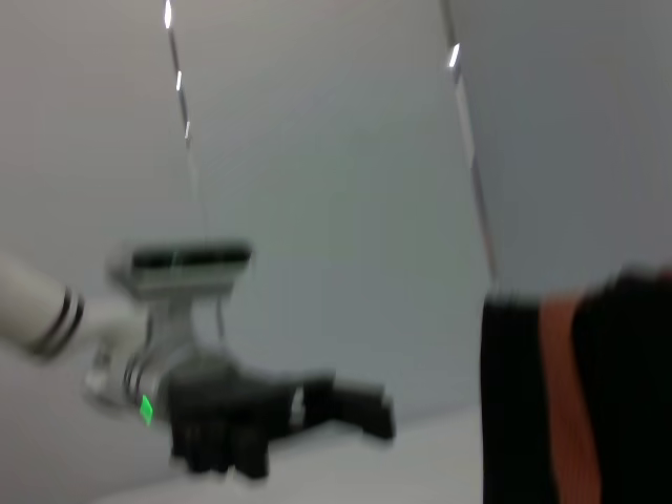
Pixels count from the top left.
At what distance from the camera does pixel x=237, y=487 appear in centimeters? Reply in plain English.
Roughly 72.4 centimetres.
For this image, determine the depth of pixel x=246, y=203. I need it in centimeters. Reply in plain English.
85.0 centimetres.
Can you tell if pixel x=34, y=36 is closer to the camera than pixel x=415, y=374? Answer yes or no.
Yes.
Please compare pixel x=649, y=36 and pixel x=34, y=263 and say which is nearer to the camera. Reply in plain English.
Pixel x=649, y=36 is nearer.
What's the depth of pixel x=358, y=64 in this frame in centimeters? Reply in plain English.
Maybe 91.0 centimetres.
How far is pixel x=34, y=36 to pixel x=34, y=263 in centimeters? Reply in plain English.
roughly 28.0 centimetres
